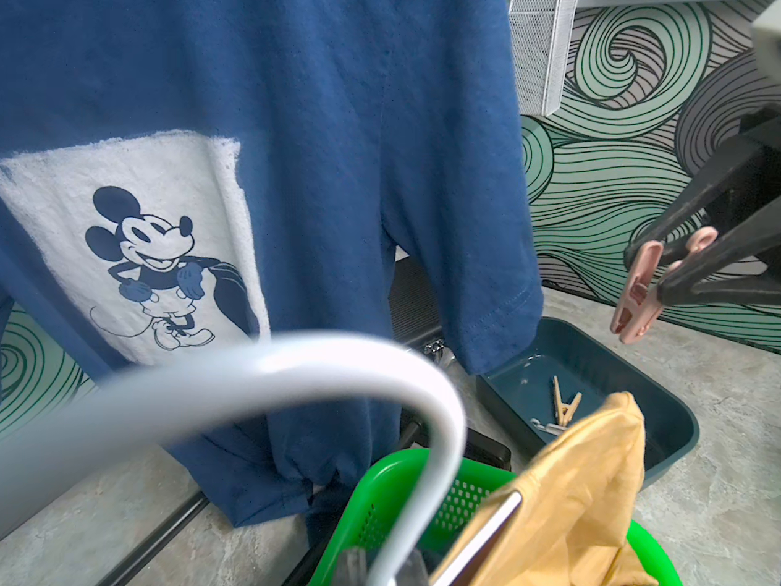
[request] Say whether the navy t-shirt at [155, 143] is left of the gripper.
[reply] yes
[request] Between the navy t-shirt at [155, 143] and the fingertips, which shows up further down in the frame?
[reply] the fingertips
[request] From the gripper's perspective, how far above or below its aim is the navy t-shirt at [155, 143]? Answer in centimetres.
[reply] 6.8 centimeters up
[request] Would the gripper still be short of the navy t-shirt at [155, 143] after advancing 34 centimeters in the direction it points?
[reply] no
